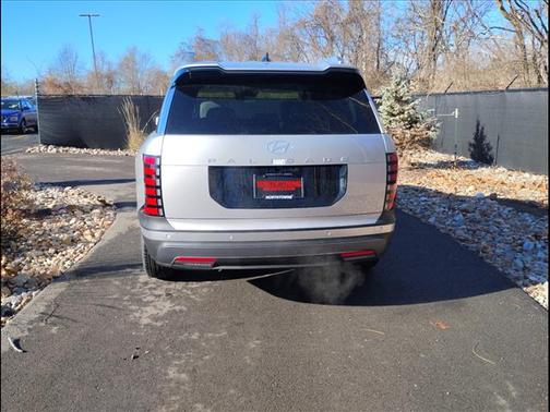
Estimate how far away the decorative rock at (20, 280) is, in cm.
342.0
